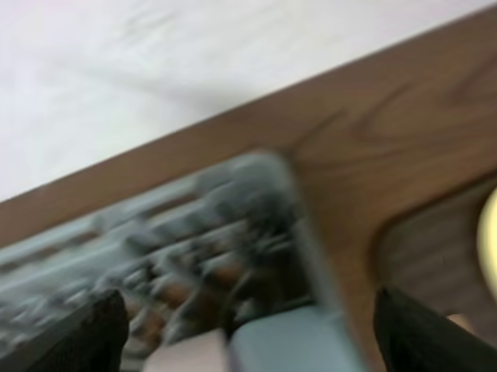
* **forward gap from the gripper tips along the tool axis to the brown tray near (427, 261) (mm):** 158
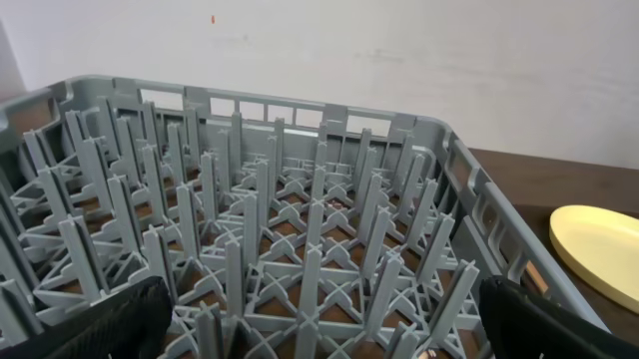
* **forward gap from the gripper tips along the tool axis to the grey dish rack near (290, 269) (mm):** 159
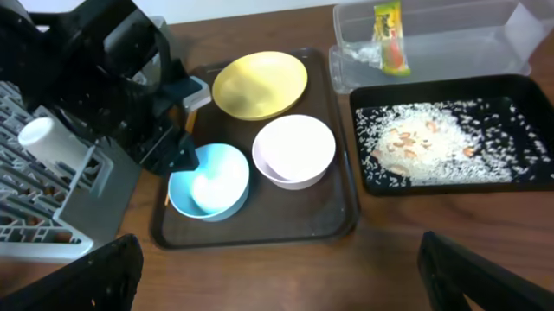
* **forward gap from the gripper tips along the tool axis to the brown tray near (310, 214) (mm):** 253
